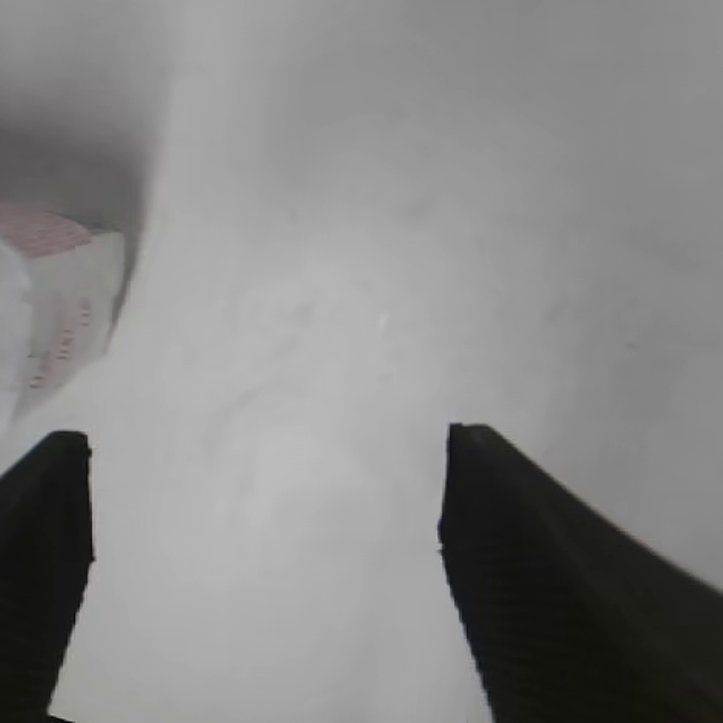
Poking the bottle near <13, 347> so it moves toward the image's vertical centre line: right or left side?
left
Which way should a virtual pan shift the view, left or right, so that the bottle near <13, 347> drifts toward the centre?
left
